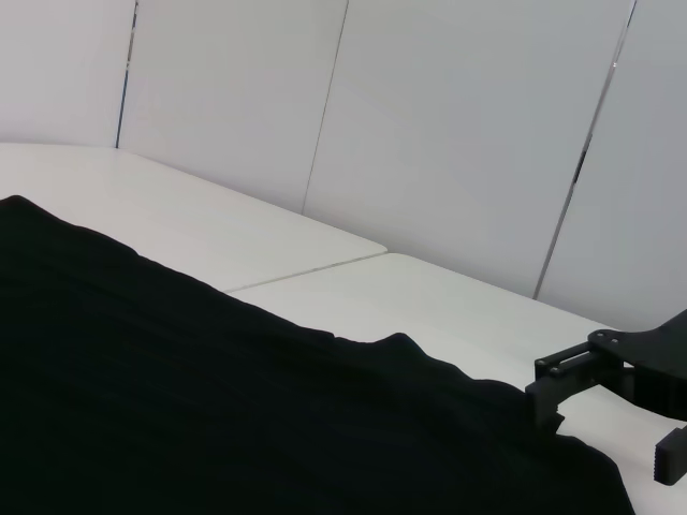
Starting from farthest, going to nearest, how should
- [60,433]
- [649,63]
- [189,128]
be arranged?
[189,128], [649,63], [60,433]

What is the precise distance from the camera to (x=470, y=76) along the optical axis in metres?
0.867

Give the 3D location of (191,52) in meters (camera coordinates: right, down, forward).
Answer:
(-0.231, -0.336, 1.055)

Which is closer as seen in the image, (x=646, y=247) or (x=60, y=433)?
(x=60, y=433)

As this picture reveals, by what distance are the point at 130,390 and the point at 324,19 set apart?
704mm

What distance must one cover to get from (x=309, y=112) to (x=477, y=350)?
50.6 cm

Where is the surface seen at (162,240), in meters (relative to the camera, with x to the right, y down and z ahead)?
(-0.190, -0.023, 0.718)

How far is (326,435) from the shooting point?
1.302ft

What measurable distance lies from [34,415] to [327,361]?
0.202m

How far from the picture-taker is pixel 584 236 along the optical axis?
2.742 feet

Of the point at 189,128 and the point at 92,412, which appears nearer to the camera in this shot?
the point at 92,412

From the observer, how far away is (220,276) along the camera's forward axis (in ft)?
2.150

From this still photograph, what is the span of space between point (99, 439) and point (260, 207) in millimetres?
666

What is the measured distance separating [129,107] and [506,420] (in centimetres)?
89.5

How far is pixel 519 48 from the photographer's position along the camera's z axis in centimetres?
83.5

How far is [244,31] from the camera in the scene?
1009mm

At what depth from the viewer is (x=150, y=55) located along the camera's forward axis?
108.8 cm

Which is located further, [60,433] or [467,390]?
[467,390]

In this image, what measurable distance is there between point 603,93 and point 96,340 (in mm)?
655

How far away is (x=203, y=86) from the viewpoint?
3.473ft

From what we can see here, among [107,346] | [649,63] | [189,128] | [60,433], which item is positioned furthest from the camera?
[189,128]

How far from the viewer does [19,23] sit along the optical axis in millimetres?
958

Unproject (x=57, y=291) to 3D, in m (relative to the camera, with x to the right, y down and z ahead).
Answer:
(-0.216, 0.023, 0.512)
